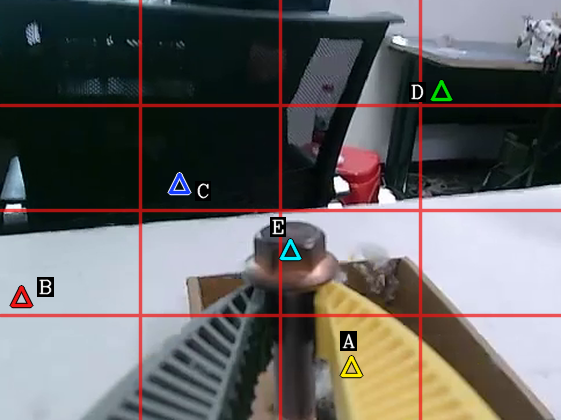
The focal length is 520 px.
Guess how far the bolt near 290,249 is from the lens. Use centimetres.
~11.6cm

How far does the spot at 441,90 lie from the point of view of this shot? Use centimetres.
~232.5cm

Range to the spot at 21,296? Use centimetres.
~43.0cm

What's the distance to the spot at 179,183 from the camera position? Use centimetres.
~86.3cm

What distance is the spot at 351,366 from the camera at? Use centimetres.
~9.6cm

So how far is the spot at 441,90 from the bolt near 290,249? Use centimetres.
~239.0cm

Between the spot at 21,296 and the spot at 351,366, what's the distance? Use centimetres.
~40.0cm

